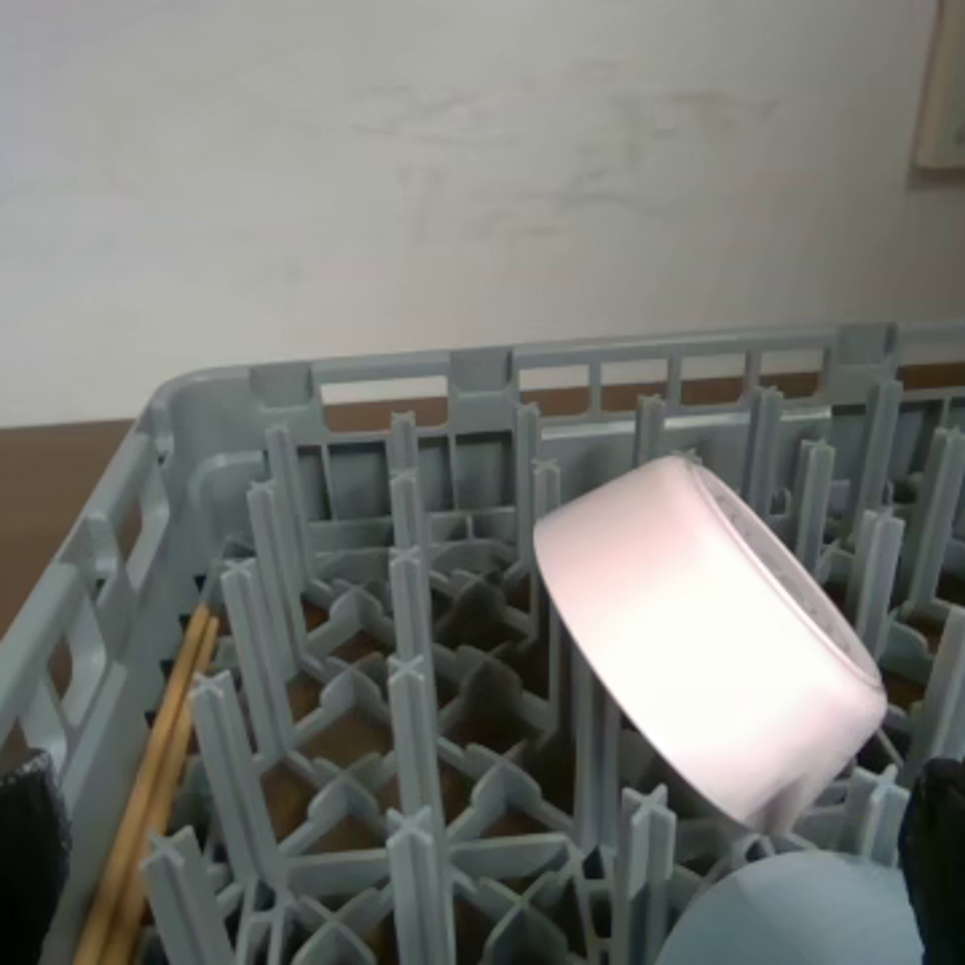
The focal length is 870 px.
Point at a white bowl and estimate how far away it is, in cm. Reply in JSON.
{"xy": [714, 639], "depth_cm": 22.1}
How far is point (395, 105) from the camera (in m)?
0.544
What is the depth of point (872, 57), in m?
0.549
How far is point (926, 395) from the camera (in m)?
0.441
